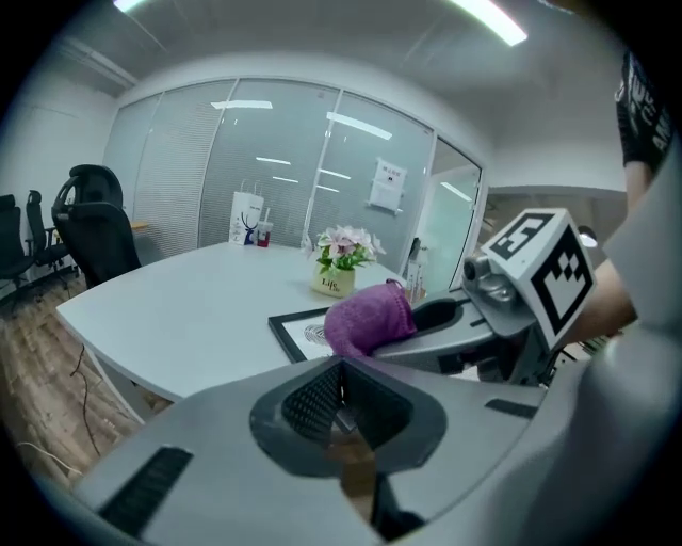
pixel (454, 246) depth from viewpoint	1.90 m.
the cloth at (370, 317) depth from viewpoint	0.13 m.
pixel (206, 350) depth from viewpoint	0.16 m.
